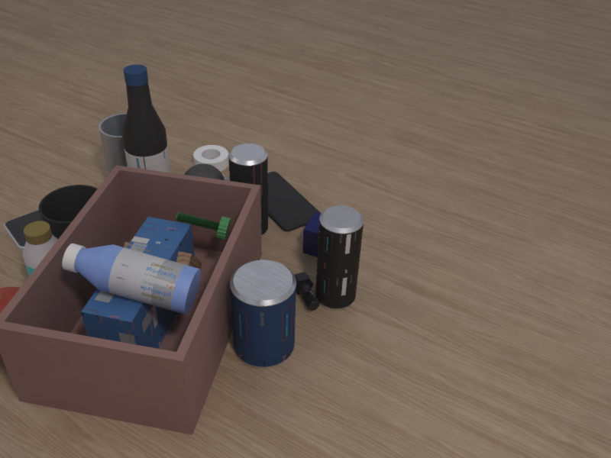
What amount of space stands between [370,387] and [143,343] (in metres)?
0.263

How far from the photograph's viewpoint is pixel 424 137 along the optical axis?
119.8 centimetres

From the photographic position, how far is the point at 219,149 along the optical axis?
1.107m

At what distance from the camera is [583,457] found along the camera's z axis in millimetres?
691

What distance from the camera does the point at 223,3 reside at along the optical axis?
1.696m

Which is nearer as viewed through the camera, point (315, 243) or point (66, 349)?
point (66, 349)

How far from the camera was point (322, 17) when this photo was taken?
1.638 m

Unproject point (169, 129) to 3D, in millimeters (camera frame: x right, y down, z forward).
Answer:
(-248, -181, 1192)

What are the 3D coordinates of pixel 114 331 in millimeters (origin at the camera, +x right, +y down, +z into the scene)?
(-206, 111, 710)

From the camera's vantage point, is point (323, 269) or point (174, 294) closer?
point (174, 294)

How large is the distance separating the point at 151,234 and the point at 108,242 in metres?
0.096

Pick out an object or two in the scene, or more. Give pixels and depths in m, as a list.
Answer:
- can (263, 312): 0.709 m
- bottle (136, 275): 0.690 m

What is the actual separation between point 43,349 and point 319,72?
2.995ft

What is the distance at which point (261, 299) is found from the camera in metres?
0.705

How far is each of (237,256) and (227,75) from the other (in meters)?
0.694

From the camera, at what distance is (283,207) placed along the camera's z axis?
1005 millimetres

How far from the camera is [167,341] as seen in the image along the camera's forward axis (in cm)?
79.5
